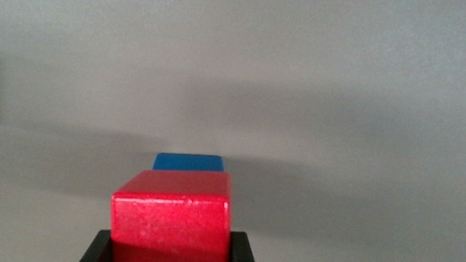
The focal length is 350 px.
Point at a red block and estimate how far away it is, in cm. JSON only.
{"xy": [171, 249], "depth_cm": 14.5}
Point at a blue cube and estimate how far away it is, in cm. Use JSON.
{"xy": [190, 163], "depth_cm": 24.8}
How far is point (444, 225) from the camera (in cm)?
27.4
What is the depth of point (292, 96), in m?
0.25
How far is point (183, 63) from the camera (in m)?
0.25
